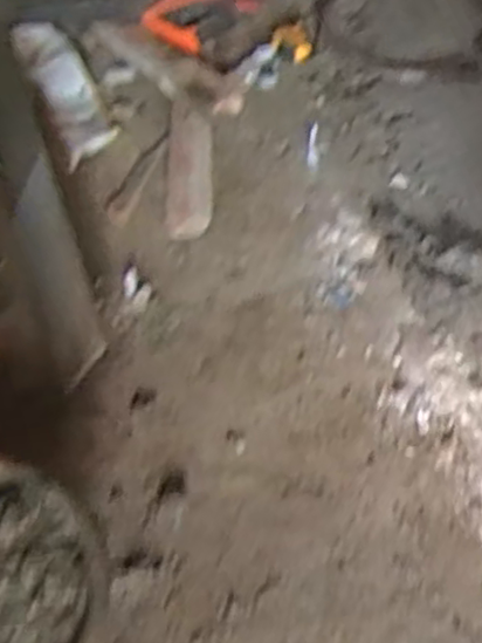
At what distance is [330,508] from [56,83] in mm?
690

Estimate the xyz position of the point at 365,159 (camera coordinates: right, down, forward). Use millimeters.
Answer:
(171, -222, 1099)

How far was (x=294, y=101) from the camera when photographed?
1.158m

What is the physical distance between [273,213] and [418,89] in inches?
13.38

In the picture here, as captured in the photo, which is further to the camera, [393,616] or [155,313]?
[155,313]

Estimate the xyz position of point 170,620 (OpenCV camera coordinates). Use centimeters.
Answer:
(-6.4, 27.2, 77.2)

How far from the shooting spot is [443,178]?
42.39 inches

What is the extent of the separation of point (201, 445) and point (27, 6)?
2.432 ft

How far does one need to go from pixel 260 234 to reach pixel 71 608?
521mm

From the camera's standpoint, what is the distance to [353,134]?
1128 millimetres

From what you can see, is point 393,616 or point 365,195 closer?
point 393,616

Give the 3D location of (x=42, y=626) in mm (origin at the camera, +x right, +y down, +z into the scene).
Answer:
(-148, 228, 640)

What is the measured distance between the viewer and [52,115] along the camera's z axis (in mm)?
1103

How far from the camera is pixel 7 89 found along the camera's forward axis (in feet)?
3.593

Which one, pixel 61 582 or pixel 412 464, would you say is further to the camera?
pixel 412 464

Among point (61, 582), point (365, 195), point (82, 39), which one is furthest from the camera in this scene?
point (82, 39)

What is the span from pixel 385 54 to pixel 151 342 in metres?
0.615

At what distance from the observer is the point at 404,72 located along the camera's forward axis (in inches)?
47.51

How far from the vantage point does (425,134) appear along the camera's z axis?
3.699ft

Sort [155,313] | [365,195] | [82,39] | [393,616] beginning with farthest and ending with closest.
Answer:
1. [82,39]
2. [365,195]
3. [155,313]
4. [393,616]

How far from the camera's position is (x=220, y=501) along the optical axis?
32.61 inches

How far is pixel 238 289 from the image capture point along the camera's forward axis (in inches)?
38.71

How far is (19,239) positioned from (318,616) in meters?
0.551
